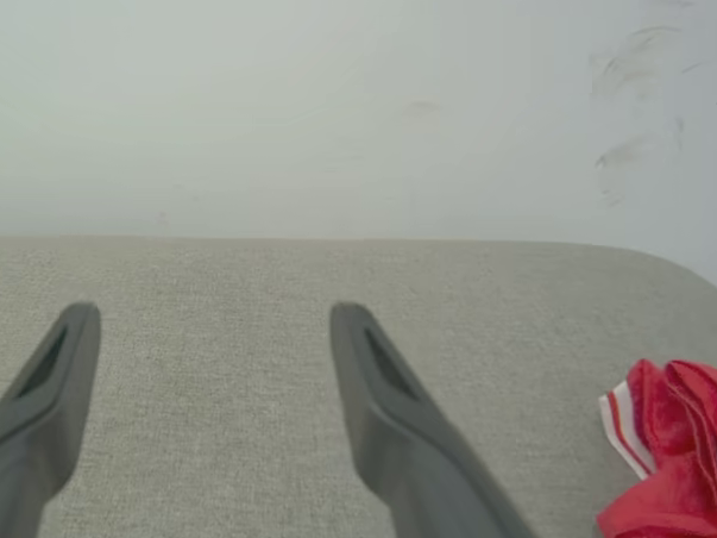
farther from camera: the surface at 365,99 or the surface at 396,295?
[a] the surface at 396,295
[b] the surface at 365,99
[b]
farther from camera: the surface at 590,2 or the surface at 189,480?
[a] the surface at 590,2
[b] the surface at 189,480
[a]
farther from camera: the surface at 508,77 or the surface at 132,427?
[a] the surface at 132,427
[b] the surface at 508,77
[b]
From this vantage point, how far off is the surface at 585,183?
[a] 673 mm
[b] 1099 mm
[c] 412 mm
[a]
Distance between the surface at 365,99 and the surface at 590,2 please
[a] 210 mm
[b] 117 mm
[c] 379 mm
[a]
Measure how far the surface at 189,480 and the surface at 132,427 are from each other.
[a] 78 mm
[b] 135 mm
[c] 45 mm
[c]
